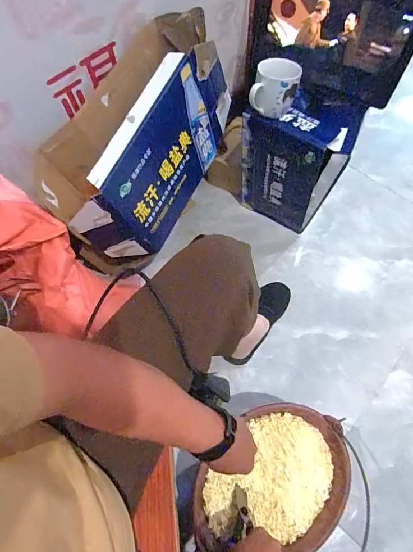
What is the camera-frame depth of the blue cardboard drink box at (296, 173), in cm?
83.3
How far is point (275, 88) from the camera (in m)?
0.621
